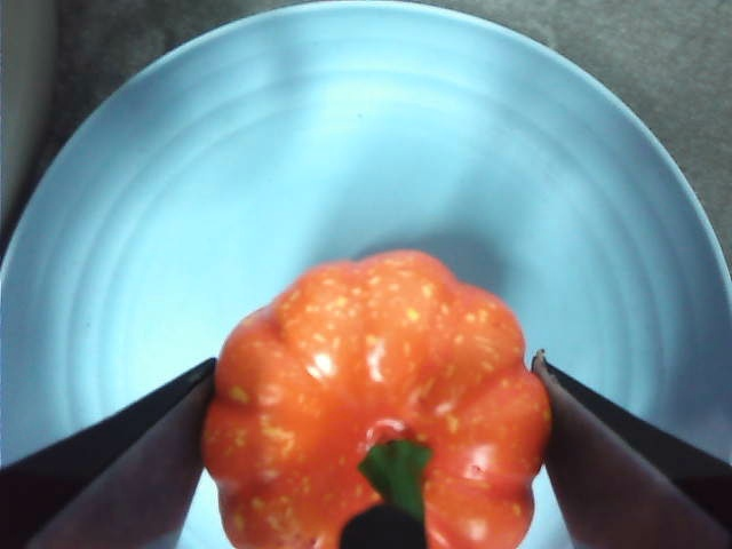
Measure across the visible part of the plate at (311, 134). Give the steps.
True size ≈ 18.8 cm
Edge pixels: (15, 232), (711, 229)
Size in the image = √((711 - 15)² + (232 - 229)²) = 696 px
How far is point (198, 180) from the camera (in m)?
0.16
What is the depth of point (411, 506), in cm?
8.3
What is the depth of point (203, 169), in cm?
16.2
